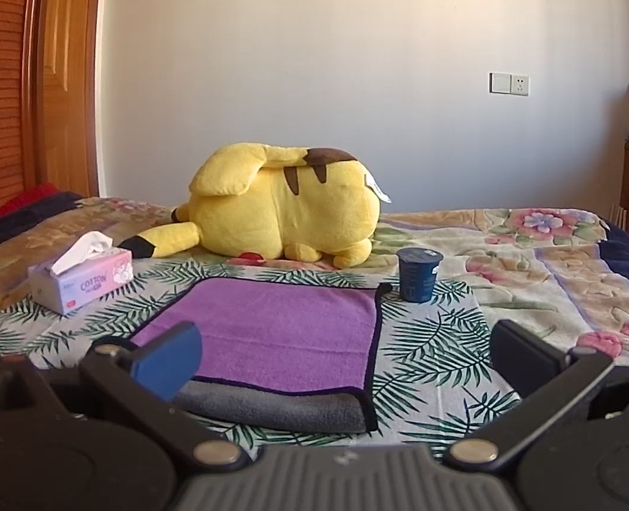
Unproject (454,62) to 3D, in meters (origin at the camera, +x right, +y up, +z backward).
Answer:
(0.563, 0.786, -1.595)

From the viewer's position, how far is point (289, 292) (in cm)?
64.1

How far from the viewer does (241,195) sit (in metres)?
0.812

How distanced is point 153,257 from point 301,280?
0.295 metres

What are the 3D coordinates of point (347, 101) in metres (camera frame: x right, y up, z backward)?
(0.133, 0.637, -1.735)

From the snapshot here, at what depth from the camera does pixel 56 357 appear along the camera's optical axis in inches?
16.97

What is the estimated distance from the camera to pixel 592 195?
5.349ft

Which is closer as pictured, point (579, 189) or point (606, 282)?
point (606, 282)

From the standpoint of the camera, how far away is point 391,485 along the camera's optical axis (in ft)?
0.169

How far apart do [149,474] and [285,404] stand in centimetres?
34.0

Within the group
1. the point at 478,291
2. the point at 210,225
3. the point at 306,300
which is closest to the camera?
the point at 306,300

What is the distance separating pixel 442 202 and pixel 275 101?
2.746ft

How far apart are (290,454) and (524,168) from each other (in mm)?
1879

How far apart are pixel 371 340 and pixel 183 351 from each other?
0.413 meters

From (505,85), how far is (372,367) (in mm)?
1564

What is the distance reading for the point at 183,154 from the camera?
1944 mm

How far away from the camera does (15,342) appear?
456mm

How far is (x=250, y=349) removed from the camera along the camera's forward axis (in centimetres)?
48.7

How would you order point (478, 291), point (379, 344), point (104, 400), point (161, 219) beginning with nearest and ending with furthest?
point (104, 400) < point (379, 344) < point (478, 291) < point (161, 219)

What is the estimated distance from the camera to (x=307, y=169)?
0.839m

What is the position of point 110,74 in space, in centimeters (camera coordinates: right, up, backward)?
(-103.6, 87.3, -187.6)

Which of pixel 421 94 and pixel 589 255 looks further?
pixel 421 94

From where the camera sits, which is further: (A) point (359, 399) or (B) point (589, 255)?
(B) point (589, 255)
